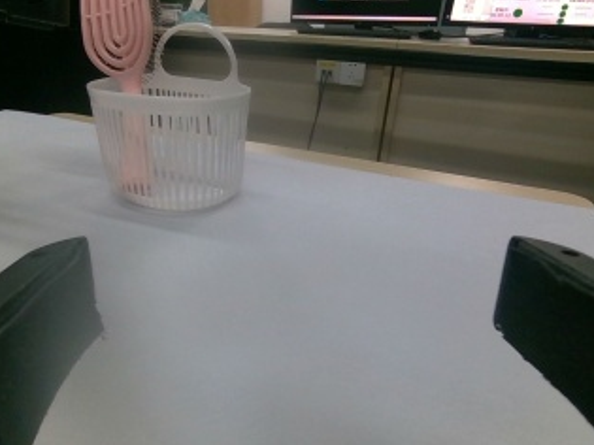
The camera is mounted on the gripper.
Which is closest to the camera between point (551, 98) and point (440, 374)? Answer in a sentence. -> Of point (440, 374) and point (551, 98), the one nearer the lens is point (440, 374).
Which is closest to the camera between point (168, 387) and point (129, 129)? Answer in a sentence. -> Of point (129, 129) and point (168, 387), the one nearer the lens is point (168, 387).
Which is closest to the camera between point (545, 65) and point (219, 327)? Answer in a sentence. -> Of point (219, 327) and point (545, 65), the one nearer the lens is point (219, 327).
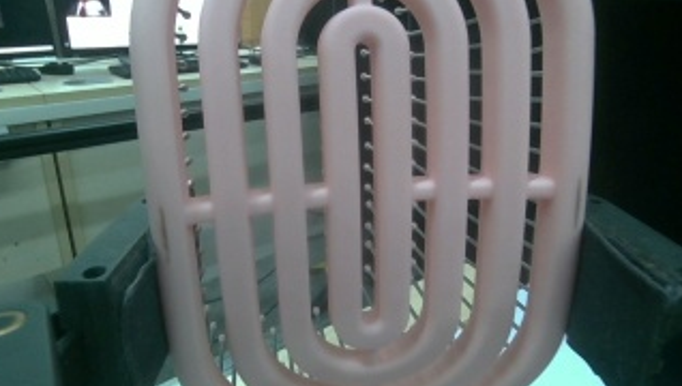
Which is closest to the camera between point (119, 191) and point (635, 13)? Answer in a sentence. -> Of point (635, 13) and point (119, 191), the one nearer the lens is point (635, 13).
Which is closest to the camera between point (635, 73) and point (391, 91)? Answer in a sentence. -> Of point (391, 91) and point (635, 73), the one nearer the lens is point (391, 91).
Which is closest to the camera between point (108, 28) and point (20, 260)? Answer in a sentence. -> Of point (20, 260) and point (108, 28), the one nearer the lens is point (20, 260).
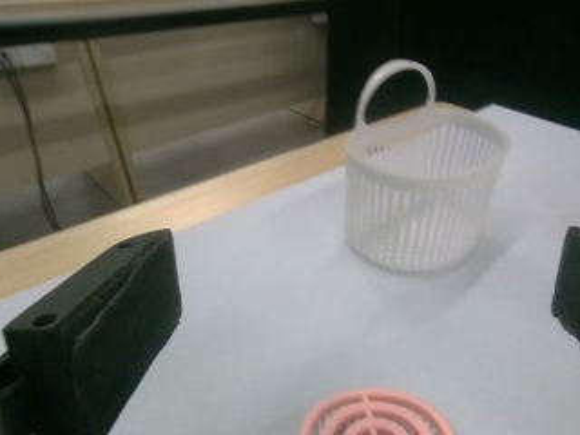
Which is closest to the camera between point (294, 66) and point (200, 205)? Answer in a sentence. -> Of point (200, 205) and point (294, 66), the one nearer the lens is point (200, 205).
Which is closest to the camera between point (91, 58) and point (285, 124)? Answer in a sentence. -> Of point (285, 124) and point (91, 58), the one nearer the lens is point (91, 58).
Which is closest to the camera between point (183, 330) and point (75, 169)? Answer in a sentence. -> Of point (75, 169) and point (183, 330), the one nearer the lens is point (183, 330).
